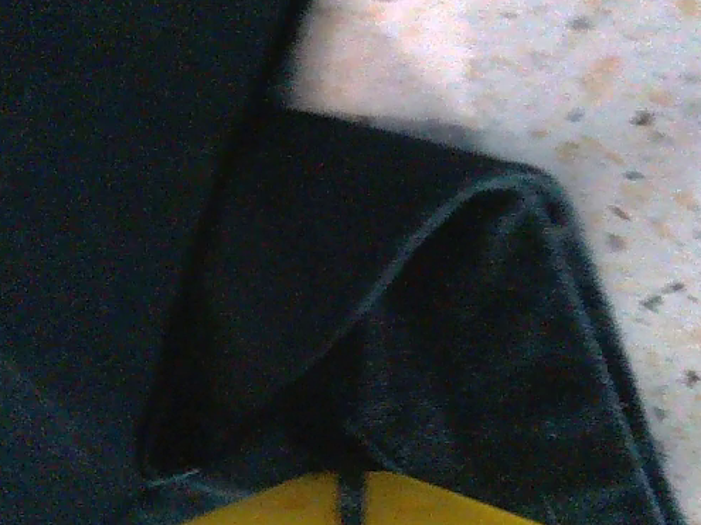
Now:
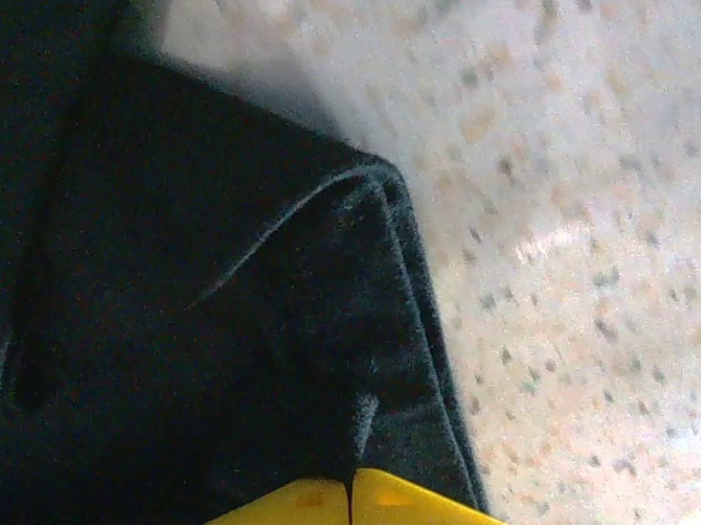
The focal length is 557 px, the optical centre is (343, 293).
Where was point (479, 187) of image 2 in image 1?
[613, 151]
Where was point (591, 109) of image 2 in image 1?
out of view
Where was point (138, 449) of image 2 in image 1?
hidden
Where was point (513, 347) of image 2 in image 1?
[699, 363]
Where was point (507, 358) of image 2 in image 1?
[693, 380]
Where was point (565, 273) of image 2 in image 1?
out of view
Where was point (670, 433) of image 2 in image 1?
out of view
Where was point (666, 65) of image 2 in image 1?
out of view
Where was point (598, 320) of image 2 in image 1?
out of view
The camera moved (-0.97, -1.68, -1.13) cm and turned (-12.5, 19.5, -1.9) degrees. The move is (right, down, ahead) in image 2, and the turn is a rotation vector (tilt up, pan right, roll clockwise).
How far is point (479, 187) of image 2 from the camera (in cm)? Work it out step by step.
Match in image 1: (613, 151)
Lens distortion: small
With the camera's turn undone = (613, 151) rotated by (12.5, -19.5, 1.9) degrees = (422, 39)
Parallax in y = 39 − 187 = -148 px
Pixels from centre = 39 − 293 = -254 px
Depth = (focal length × move down − pixels from centre × move ahead) ÷ parallax = (557 × (-1.68) − (-254) × (-1.13)) ÷ (-148) = (-935.76 − 287.02) ÷ (-148) = -1222.78 ÷ (-148) = 8.3 cm
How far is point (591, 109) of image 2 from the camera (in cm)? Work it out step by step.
Match in image 1: out of view, so can't triangulate
Estimated depth ≈ 7.5 cm
